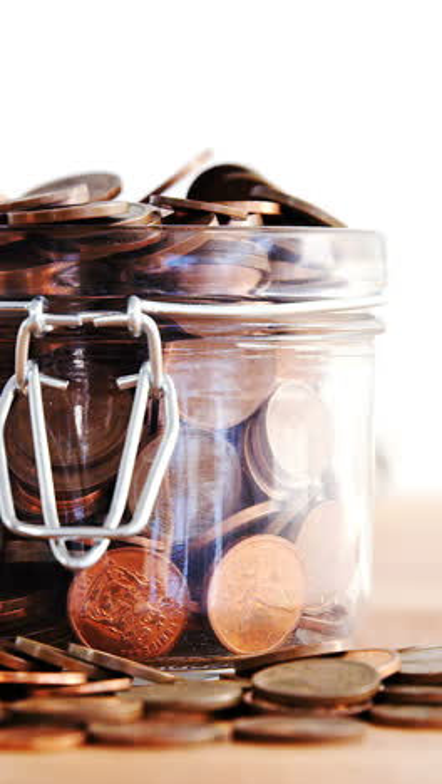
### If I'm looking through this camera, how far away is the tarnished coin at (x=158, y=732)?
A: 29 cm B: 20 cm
A: 29 cm

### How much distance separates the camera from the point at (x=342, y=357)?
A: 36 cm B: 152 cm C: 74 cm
A: 36 cm

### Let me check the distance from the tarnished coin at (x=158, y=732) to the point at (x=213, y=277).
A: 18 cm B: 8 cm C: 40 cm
B: 8 cm

